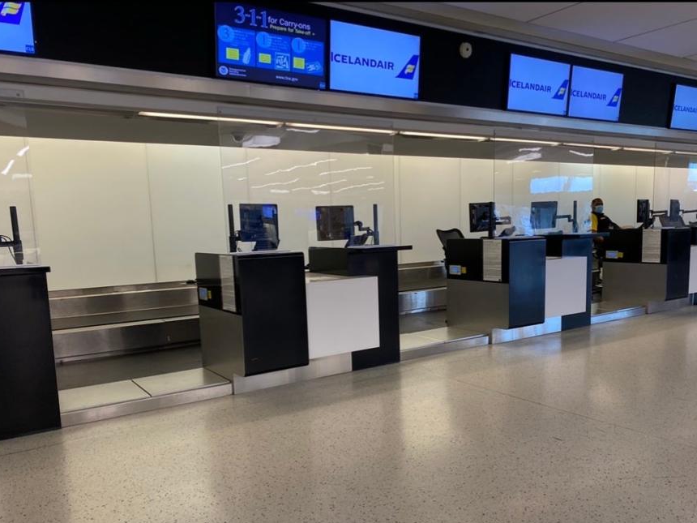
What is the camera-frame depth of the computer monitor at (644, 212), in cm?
766.4
